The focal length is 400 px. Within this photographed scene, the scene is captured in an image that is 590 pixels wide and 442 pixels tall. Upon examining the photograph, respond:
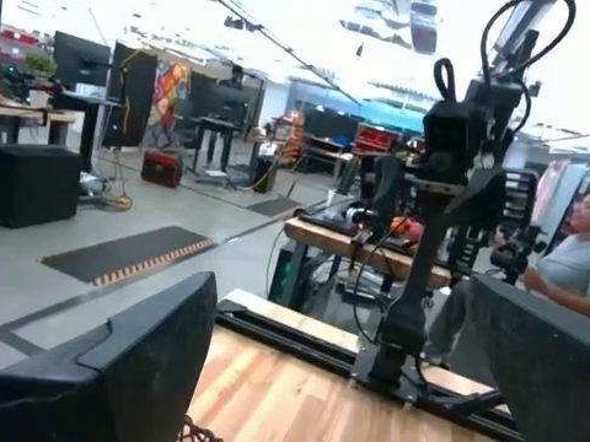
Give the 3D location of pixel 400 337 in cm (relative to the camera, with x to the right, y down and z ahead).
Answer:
(19.6, 21.6, 72.9)

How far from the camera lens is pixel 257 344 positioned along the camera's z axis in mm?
822

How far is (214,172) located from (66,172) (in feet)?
8.726

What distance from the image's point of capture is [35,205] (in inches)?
130.24

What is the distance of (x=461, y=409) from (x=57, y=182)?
3.625m

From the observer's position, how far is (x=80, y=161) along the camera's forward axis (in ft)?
11.694

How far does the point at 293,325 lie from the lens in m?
0.904

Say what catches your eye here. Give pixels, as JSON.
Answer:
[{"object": "person", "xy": [589, 251]}]

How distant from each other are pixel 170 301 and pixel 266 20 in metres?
6.037

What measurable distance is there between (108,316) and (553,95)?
204.96 inches

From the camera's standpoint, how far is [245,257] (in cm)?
383.8

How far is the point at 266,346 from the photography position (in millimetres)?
820

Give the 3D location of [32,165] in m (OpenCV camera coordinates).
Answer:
(-2.046, -0.436, 3.190)

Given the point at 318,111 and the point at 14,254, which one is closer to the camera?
the point at 14,254

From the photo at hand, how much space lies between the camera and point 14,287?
241.6 centimetres

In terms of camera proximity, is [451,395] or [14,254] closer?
[451,395]

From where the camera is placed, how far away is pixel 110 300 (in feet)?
8.362
